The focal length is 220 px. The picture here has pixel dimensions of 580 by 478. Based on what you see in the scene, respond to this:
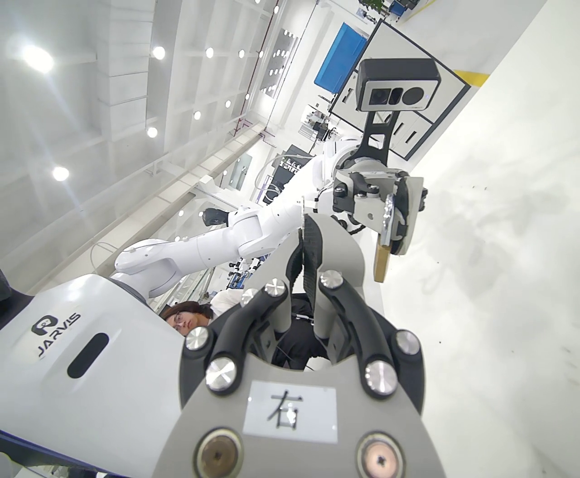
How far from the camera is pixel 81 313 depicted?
32.4 cm

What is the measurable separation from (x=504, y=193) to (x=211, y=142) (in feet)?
20.055

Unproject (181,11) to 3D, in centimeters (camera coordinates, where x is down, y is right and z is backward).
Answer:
(-336.4, -169.4, -311.7)

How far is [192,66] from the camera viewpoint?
388.0 centimetres

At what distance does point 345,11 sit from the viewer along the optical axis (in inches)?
186.62

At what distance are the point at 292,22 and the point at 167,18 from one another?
3.370 m

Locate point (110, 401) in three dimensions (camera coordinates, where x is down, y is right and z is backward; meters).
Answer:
(0.253, -0.262, -0.286)

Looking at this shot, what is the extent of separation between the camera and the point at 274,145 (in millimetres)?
5878

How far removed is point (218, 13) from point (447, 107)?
4.421 metres

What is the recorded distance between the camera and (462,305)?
10.01 inches

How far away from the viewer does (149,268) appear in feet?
1.683

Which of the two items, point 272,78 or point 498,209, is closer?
point 498,209

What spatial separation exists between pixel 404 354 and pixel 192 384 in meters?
0.064

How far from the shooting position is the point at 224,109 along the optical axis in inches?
211.34

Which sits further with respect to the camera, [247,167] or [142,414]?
[247,167]

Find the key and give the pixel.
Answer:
(303,206)

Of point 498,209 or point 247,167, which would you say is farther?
point 247,167

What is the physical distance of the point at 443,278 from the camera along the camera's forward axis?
11.91 inches
